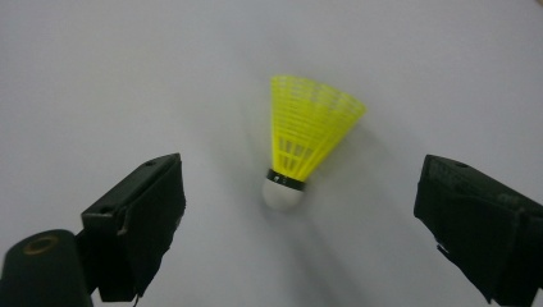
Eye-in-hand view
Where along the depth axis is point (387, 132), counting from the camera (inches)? 8.2in.
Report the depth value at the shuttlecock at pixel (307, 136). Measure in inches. 6.6in.
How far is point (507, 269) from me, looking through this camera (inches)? 2.4in.
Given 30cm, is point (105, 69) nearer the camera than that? Yes.
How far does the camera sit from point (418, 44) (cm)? 22.7cm.
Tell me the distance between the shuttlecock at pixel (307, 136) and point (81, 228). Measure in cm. 16.3cm.
